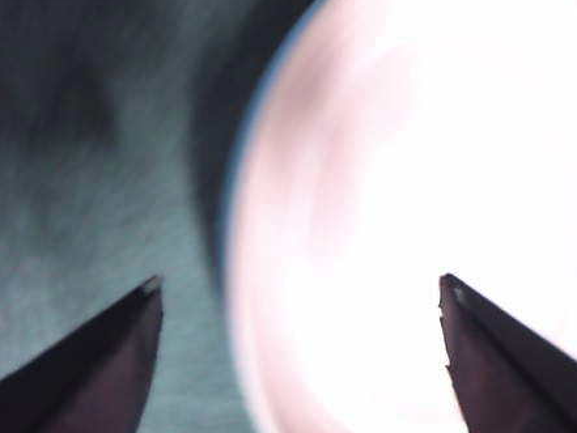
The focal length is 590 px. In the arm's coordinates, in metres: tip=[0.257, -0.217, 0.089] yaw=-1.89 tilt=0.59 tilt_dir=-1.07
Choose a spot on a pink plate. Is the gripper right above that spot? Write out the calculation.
Pink plate: pixel (482, 111)
Where the gripper would land: (235, 268)
Gap right in the picture ~ 0.093 m
Gap up in the picture ~ 0.049 m
Picture right, in the arm's axes = (cos(yaw), sin(yaw)) = (cos(-1.89), sin(-1.89)) = (-0.314, -0.949)
Picture up, in the arm's axes = (-sin(yaw), cos(yaw)) = (0.949, -0.314)
Move = gap right * picture right + gap up * picture up = 0.093 * (-0.314, -0.949) + 0.049 * (0.949, -0.314) = (0.017, -0.104) m
New position = tip + move = (0.257, -0.217) + (0.017, -0.104) = (0.274, -0.321) m
Distance to move = sqrt(0.017**2 + (-0.104)**2) = 0.105 m
Lined up (within 0.02 m)? 0.105 >= 0.02, so no
